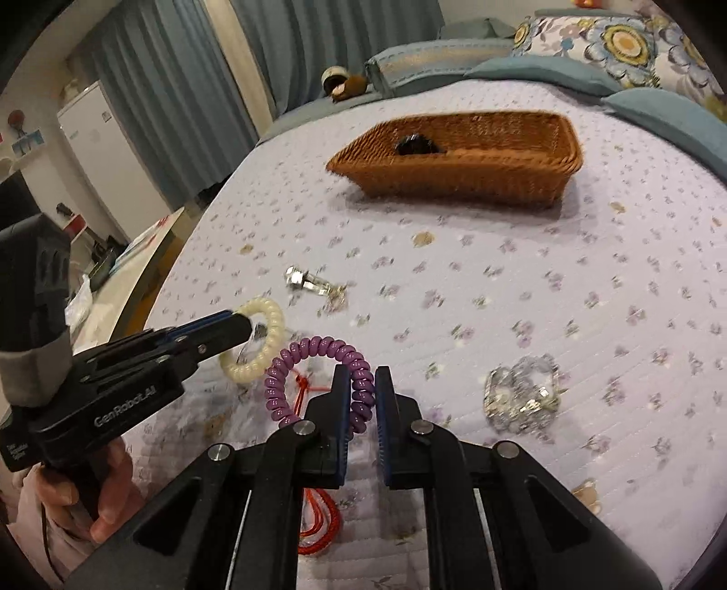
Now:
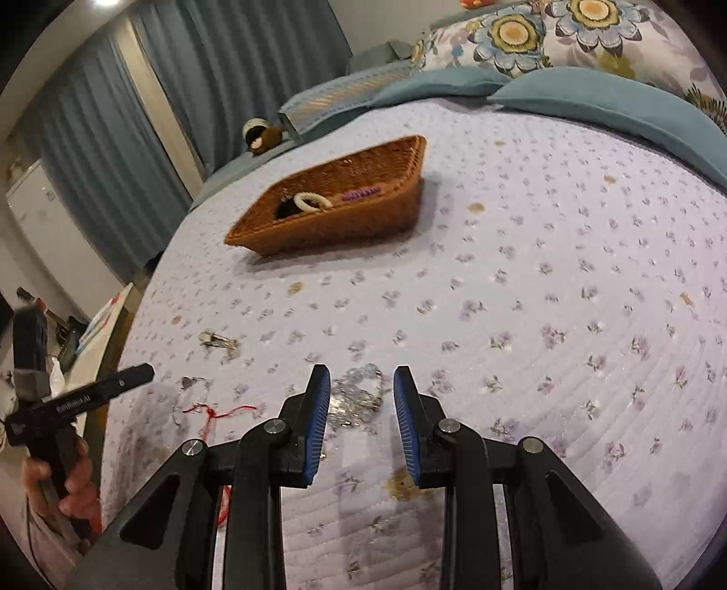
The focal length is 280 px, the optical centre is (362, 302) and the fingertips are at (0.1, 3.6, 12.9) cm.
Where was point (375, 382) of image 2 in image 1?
[549, 378]
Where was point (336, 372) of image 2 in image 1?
[499, 357]
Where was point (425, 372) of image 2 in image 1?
[601, 375]
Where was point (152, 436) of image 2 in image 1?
[205, 405]
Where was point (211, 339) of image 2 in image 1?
[301, 279]
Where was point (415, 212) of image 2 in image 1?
[562, 192]
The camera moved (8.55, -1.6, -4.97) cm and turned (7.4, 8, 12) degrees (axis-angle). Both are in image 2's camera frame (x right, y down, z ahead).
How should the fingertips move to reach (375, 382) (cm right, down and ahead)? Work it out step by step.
Match in image 1: (549, 378)
Lens distortion: too large to triangulate
Depth ≈ 18.4 cm
Right of the camera ≈ 0.9 cm
Down from the camera ≈ 5.5 cm
From the fingertips = (right, down, depth) - fingertips = (0.9, 5.5, 18.4) - (0.1, 3.6, 12.9) = (0.8, 1.9, 5.5) cm
If I closed now, would that point be between the fingertips? no
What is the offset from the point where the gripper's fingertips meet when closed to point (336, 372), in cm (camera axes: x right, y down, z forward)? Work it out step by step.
Match in image 1: (499, 357)
Lens distortion: too large to triangulate
Depth ≈ 20.4 cm
Right of the camera ≈ -2.0 cm
Down from the camera ≈ 5.3 cm
From the fingertips = (right, down, depth) - fingertips = (-2.0, 5.3, 20.4) - (0.1, 3.6, 12.9) = (-2.1, 1.7, 7.5) cm
If I closed now, would that point be between the fingertips? no
